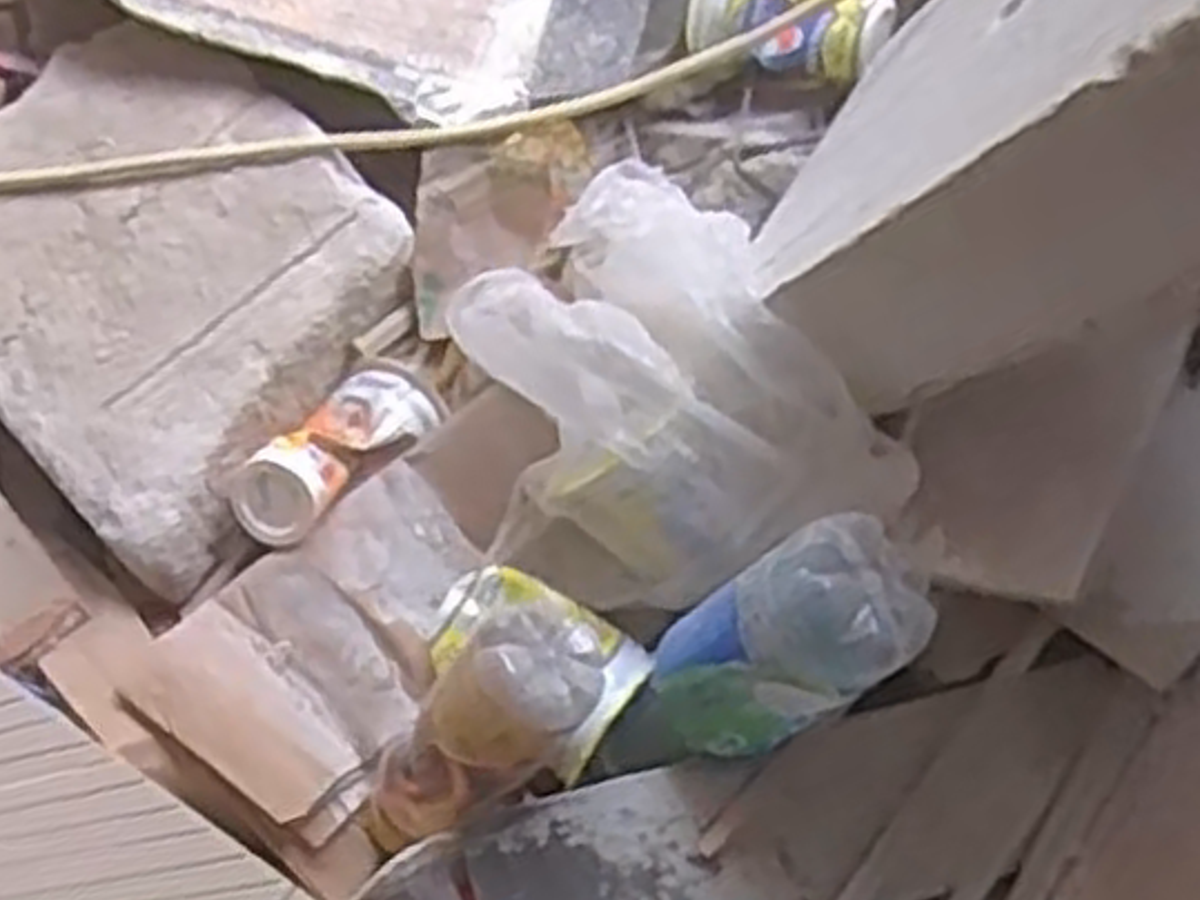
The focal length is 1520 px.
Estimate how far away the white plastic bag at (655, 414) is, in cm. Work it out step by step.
Endpoints: (625, 162), (885, 521)
True span ≈ 18.4 cm
Span in pixels = sqrt((885 - 625)^2 + (521 - 162)^2) = 443 px
Depth = focal length * true span / span in pixels = 1520 * 18.4 / 443 = 63.1 cm
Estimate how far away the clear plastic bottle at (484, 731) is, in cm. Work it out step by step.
Endpoints: (580, 627), (382, 854)
True span ≈ 11.9 cm
Span in pixels = sqrt((580 - 382)^2 + (854 - 627)^2) = 301 px
Depth = focal length * true span / span in pixels = 1520 * 11.9 / 301 = 60.1 cm
